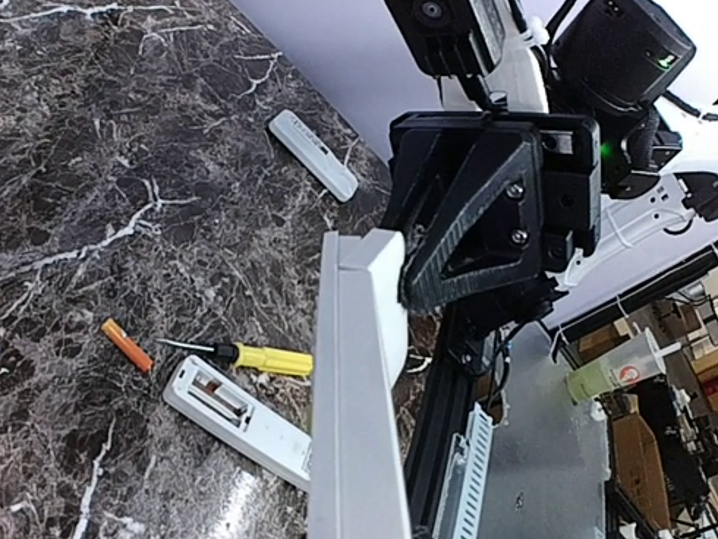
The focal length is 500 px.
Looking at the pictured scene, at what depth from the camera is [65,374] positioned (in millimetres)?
275

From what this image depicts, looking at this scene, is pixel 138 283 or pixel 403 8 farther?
pixel 138 283

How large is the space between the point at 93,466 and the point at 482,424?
46.1 centimetres

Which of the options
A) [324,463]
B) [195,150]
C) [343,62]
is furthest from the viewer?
[343,62]

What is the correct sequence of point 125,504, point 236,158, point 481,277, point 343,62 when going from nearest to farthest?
1. point 481,277
2. point 125,504
3. point 236,158
4. point 343,62

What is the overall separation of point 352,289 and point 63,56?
0.427 meters

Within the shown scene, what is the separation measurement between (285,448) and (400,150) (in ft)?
0.774

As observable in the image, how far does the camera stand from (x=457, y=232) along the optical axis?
179mm

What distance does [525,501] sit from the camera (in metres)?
0.577

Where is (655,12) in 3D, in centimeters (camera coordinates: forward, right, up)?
(20.8, 15.5, 13.5)

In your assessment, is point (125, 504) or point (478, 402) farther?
point (478, 402)

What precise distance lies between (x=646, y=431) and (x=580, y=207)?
239.0 centimetres

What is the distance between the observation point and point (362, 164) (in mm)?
698

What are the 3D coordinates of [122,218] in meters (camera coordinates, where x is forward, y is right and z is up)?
(0.363, -0.185, 0.040)

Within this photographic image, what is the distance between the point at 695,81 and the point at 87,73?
0.787 metres

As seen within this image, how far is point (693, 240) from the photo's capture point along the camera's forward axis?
723 mm

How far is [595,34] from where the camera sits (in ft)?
0.712

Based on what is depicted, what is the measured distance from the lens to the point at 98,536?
238 mm

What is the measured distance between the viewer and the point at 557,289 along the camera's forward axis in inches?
22.62

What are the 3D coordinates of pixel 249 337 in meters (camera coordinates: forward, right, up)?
(0.404, -0.090, -0.056)

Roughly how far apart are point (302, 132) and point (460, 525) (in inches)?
18.56

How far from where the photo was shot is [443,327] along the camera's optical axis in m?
0.633

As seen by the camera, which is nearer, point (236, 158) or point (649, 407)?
point (236, 158)
